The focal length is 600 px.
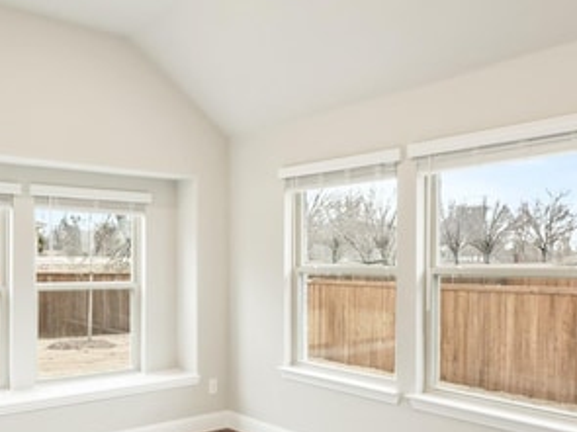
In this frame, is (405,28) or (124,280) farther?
(124,280)

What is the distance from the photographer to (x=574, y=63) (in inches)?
115

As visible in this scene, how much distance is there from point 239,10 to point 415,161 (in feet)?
4.60

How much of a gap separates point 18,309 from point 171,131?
171 cm

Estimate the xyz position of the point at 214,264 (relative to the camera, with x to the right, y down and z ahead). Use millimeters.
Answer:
(-609, 406, 4870)

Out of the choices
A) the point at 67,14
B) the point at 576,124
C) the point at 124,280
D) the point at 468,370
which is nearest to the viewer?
the point at 576,124

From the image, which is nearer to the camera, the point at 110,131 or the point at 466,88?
the point at 466,88

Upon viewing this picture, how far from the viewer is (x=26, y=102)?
12.9 ft

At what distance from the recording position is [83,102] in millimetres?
4188

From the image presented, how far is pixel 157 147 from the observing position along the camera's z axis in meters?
4.56

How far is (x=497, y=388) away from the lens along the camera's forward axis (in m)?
3.26

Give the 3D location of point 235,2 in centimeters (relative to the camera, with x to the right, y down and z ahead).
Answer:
(-32, -127, 372)

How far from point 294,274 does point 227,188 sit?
1.00 m

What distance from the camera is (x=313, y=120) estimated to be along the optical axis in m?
4.27

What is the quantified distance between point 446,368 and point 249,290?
1768 millimetres

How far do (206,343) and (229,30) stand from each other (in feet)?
7.80

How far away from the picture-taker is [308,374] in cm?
416

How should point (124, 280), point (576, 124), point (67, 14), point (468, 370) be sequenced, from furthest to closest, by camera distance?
point (124, 280) > point (67, 14) > point (468, 370) > point (576, 124)

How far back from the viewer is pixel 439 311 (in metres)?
3.56

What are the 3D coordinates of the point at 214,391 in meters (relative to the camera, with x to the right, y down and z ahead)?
(-0.61, 1.44, 4.79)

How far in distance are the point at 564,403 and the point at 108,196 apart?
3.34 metres

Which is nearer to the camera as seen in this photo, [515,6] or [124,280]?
[515,6]

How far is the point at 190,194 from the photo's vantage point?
191 inches
